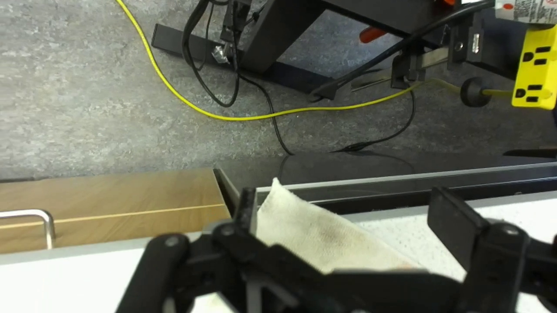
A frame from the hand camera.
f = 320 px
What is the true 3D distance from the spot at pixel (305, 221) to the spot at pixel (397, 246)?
Around 0.086 m
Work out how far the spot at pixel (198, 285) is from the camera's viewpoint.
Around 0.114 m
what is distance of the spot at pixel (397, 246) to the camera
Around 0.266 m
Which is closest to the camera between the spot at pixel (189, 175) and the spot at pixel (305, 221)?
The spot at pixel (305, 221)
